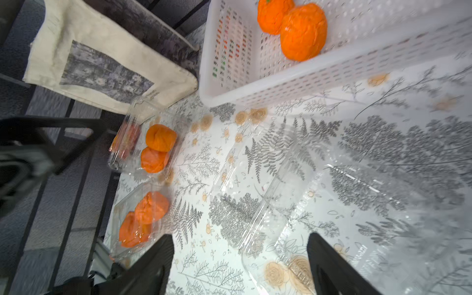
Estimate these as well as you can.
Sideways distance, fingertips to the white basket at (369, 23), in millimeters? Right: 180 mm.
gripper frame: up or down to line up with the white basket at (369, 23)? Up.
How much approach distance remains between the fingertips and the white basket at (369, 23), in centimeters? Around 21.6 cm.
